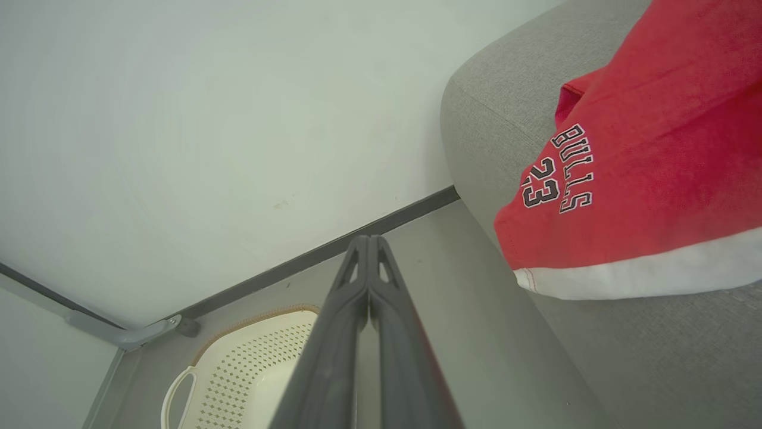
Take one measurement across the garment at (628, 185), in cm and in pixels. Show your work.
True size ≈ 16.4 cm
Edges: (628, 34), (628, 297)
Size in the image = 297 − 34 = 263 px
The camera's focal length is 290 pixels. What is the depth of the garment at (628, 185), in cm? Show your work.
Depth = focal length × true size / size in the image = 290 × 16.4 / 263 = 18.1 cm
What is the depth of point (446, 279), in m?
0.619
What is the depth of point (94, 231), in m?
0.661
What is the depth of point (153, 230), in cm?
68.1
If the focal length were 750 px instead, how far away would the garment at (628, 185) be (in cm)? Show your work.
Depth = focal length × true size / size in the image = 750 × 16.4 / 263 = 46.8 cm
